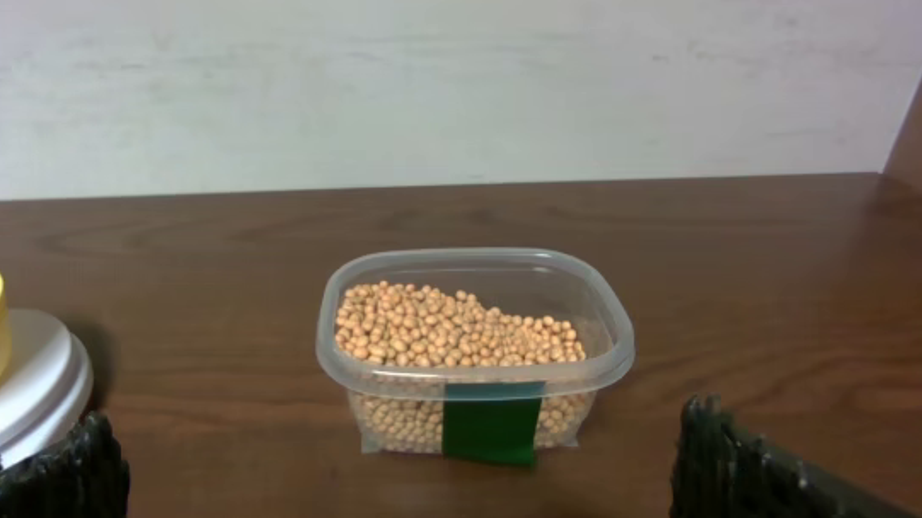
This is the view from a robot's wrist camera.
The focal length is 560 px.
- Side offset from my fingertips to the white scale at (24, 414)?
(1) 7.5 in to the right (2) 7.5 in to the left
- (2)
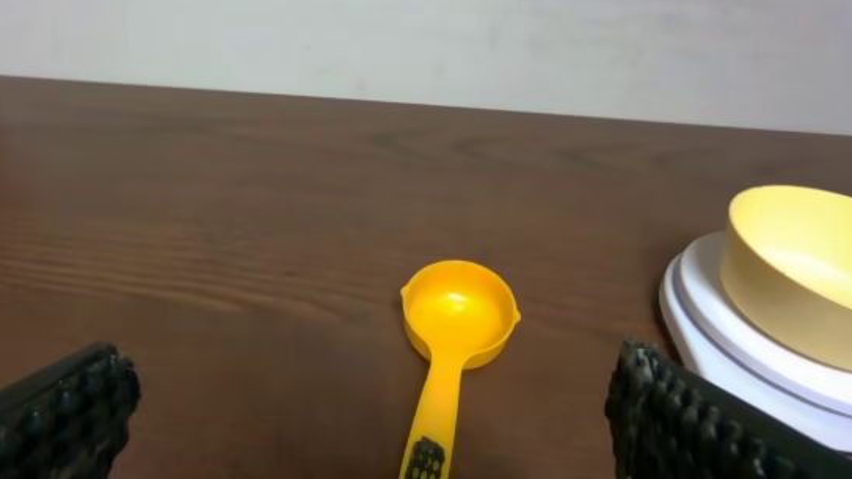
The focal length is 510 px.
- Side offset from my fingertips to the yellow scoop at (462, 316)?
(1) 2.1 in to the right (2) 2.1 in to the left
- (1)
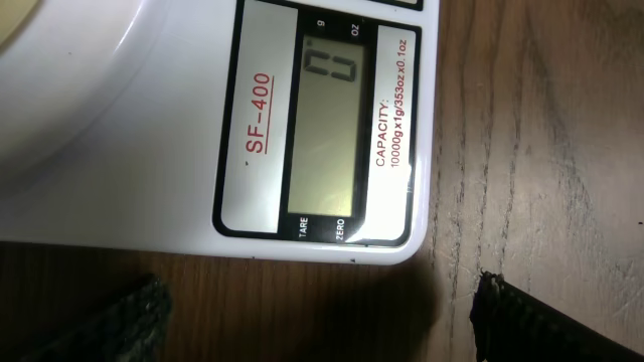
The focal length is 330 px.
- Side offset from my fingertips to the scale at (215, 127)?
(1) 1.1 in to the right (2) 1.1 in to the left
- (2)
